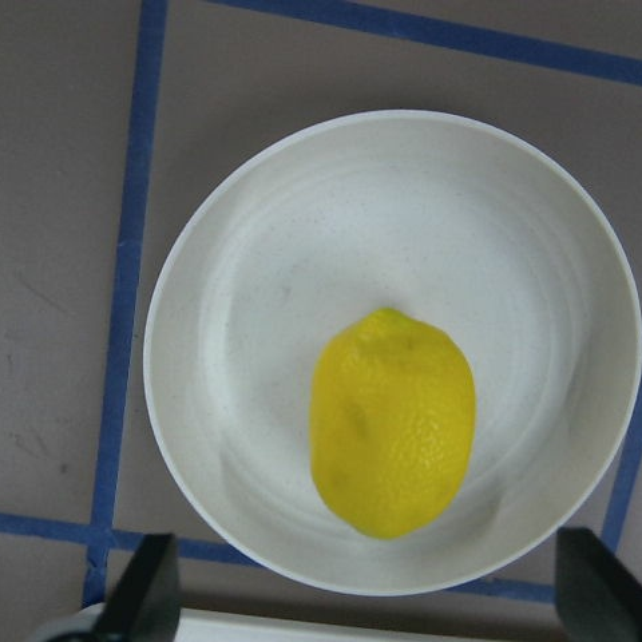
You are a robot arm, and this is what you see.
<question>If only a small saucer is free to put one down on, which would fit on it more easily, the bowl @ (428, 214) or the lemon?</question>
<answer>the lemon</answer>
<question>Could a hand that only just wraps around the lemon manage to wrap around the bowl @ (428, 214)?</question>
<answer>no</answer>
